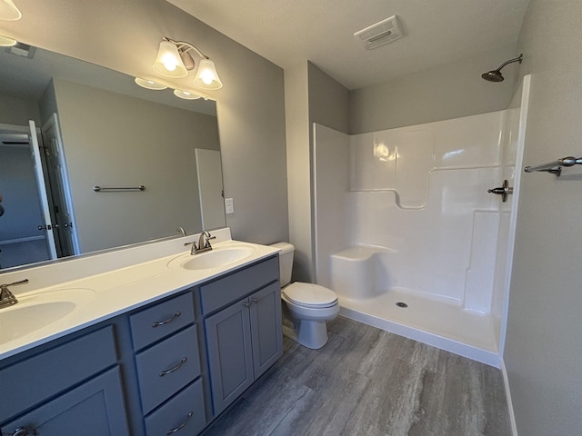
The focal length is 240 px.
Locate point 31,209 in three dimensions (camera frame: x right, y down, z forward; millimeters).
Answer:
(-1128, -38, 1052)

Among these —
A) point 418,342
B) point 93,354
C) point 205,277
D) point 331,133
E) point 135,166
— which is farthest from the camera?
point 331,133

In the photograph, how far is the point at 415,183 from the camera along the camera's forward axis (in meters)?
2.45

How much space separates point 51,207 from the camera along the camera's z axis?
1.10 m

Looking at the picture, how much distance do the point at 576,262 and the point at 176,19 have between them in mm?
2138

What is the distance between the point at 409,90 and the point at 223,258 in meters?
2.37

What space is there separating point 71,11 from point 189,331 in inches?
61.1

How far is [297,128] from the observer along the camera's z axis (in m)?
2.19

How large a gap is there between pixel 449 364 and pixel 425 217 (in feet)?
4.22

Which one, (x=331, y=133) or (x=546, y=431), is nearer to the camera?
(x=546, y=431)

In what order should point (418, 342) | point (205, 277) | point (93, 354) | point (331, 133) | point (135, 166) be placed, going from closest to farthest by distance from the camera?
point (93, 354), point (205, 277), point (135, 166), point (418, 342), point (331, 133)

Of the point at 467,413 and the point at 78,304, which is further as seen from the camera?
the point at 467,413

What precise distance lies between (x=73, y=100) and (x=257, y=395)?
1874 millimetres

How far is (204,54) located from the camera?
160 centimetres

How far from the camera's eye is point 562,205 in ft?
2.71

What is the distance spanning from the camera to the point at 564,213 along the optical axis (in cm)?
81

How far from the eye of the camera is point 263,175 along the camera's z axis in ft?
6.85

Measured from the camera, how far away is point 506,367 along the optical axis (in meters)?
1.52

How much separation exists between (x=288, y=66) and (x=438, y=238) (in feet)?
7.04

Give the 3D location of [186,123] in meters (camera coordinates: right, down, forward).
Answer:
(-0.68, -0.61, 1.58)

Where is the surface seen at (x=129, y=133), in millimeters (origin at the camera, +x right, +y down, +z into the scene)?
(-879, -463, 1318)

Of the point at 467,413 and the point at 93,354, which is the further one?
the point at 467,413

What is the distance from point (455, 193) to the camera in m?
2.24
